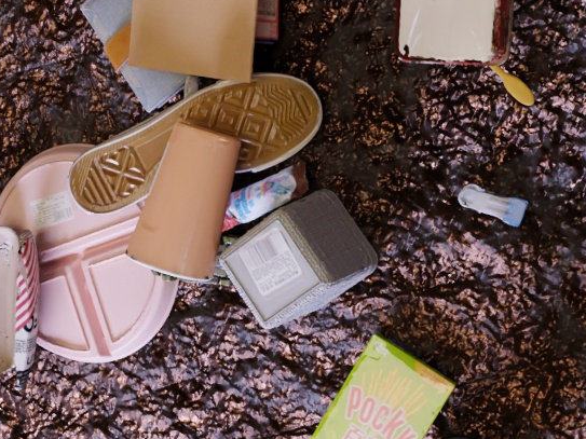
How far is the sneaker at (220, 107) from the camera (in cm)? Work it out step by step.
Edges: (69, 174), (321, 105)
Real size across the line of sight ≈ 24.1 cm
Apparent size = √((321 − 69)² + (174 − 105)²) = 261 px
Focal length ≈ 990 px
Depth = focal length × real size ÷ apparent size = 990 × 24.1 ÷ 261 = 91.4 cm
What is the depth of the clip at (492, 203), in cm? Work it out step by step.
Edges: (457, 193), (524, 215)
Real size across the line of sight ≈ 5.9 cm
Apparent size = √((524 − 457)² + (215 − 193)²) = 71 px
Depth = focal length × real size ÷ apparent size = 990 × 5.9 ÷ 71 = 82.3 cm
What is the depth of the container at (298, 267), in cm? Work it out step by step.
Edges: (241, 299), (354, 220)
Real size across the line of sight ≈ 12.0 cm
Apparent size = √((354 − 241)² + (299 − 220)²) = 138 px
Depth = focal length × real size ÷ apparent size = 990 × 12.0 ÷ 138 = 86.1 cm
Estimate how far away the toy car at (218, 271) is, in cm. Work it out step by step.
Edges: (152, 271), (231, 279)
Real size across the line of sight ≈ 7.6 cm
Apparent size = √((231 − 152)² + (279 − 271)²) = 79 px
Depth = focal length × real size ÷ apparent size = 990 × 7.6 ÷ 79 = 95.2 cm
